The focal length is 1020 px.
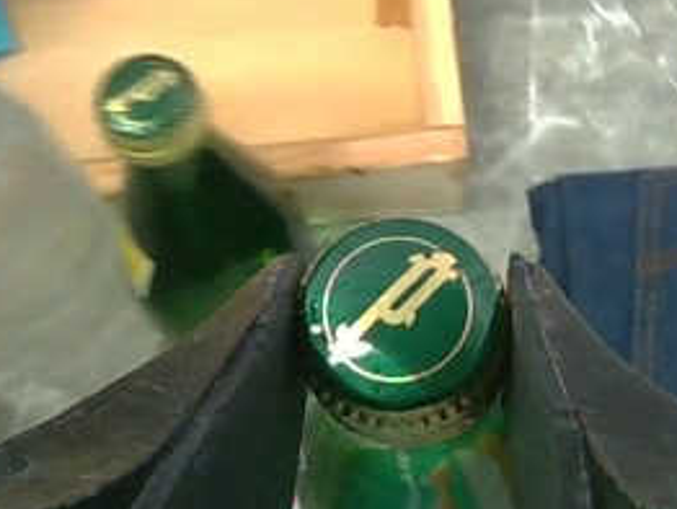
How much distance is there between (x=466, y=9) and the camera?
1.602 feet

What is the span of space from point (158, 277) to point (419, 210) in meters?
0.147

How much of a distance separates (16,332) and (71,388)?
0.078 metres

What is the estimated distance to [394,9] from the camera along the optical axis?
46.6 centimetres

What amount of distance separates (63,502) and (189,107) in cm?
21.0

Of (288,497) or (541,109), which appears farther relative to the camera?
(541,109)

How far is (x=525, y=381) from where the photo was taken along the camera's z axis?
11.7 centimetres

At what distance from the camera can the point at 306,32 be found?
0.483m

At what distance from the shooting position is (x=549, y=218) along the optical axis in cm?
41.7

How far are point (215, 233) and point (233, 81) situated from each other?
17.3cm

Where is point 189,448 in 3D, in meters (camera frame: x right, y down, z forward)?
(-0.012, 0.016, 0.088)

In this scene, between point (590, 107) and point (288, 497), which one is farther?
point (590, 107)

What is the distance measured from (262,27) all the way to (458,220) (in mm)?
135

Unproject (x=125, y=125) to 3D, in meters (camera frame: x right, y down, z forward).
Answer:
(-0.054, -0.034, 0.266)

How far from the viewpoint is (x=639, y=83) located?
1.534 feet

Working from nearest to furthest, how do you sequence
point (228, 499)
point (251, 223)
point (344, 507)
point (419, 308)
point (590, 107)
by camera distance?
point (228, 499) < point (419, 308) < point (344, 507) < point (251, 223) < point (590, 107)

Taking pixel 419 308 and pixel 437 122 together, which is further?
pixel 437 122

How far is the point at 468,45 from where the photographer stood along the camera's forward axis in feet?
1.578

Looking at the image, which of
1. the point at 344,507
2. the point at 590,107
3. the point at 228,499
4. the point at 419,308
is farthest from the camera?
the point at 590,107

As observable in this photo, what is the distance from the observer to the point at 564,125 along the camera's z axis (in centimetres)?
46.3

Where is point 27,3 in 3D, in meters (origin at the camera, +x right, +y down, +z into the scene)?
(-0.150, -0.122, 0.498)

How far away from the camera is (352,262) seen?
13.1 cm
